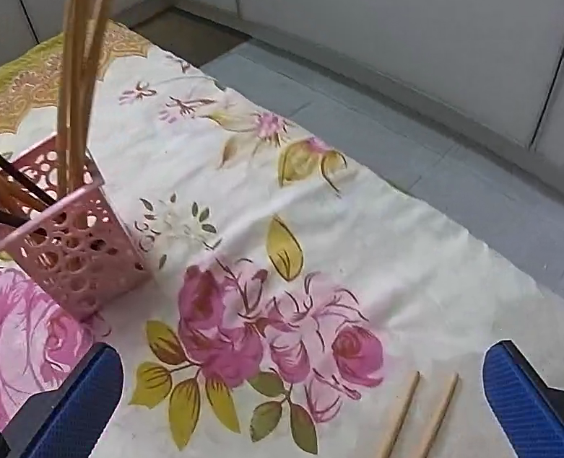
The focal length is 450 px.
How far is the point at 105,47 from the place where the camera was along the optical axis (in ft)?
1.71

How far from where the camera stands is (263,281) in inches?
11.71

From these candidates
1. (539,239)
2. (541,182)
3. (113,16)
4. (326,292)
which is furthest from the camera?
(113,16)

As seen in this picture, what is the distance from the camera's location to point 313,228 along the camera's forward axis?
1.045 ft

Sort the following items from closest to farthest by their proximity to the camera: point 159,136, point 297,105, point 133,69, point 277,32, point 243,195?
point 243,195, point 159,136, point 133,69, point 297,105, point 277,32

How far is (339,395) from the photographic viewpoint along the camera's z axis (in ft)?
0.80

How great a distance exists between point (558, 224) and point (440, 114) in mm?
297

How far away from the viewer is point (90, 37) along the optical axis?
207 millimetres

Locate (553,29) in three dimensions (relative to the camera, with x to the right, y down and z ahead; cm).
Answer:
(37.0, -27.7, 48.5)

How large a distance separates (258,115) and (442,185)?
1.485 feet

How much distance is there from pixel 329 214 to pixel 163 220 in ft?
0.42

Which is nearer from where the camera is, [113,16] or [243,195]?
[243,195]

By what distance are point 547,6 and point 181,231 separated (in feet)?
1.79

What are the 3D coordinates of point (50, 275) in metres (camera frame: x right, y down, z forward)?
(-0.145, 0.029, 0.252)

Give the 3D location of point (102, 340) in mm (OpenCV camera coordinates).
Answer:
(-125, 77, 284)

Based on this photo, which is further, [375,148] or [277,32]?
[277,32]

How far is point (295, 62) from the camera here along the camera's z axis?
1.01 meters

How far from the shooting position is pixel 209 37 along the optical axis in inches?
44.54

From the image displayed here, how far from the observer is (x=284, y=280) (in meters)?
0.30

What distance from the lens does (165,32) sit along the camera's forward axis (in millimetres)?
1187

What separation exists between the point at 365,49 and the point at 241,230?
2.008ft

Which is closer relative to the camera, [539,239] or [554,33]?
[554,33]

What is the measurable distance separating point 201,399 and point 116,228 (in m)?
0.12
